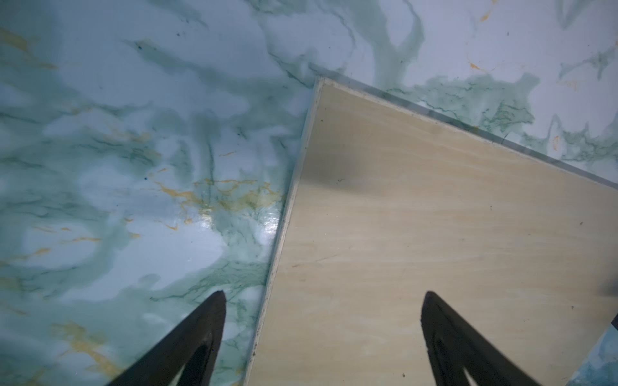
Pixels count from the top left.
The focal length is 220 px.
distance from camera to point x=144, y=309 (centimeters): 12.9
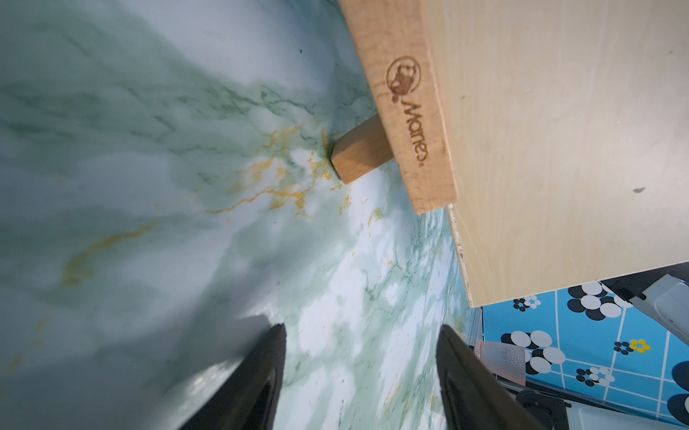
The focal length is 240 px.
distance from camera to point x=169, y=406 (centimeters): 6.4
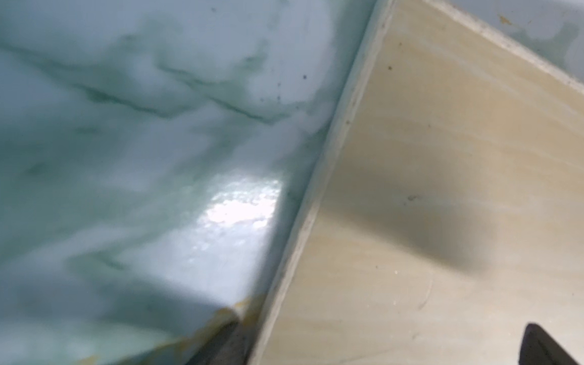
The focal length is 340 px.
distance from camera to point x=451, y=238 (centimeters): 11.0
